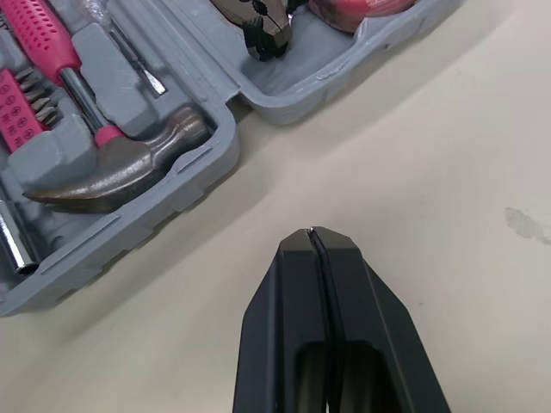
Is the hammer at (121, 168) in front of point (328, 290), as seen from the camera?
no
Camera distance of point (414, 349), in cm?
Around 6.0 cm.
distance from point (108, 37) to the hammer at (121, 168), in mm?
Approximately 70 mm.
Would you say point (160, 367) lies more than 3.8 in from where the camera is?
yes
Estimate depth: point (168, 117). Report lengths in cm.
The camera is 14.3 cm from point (168, 117).
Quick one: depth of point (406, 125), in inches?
5.5 in, roughly.
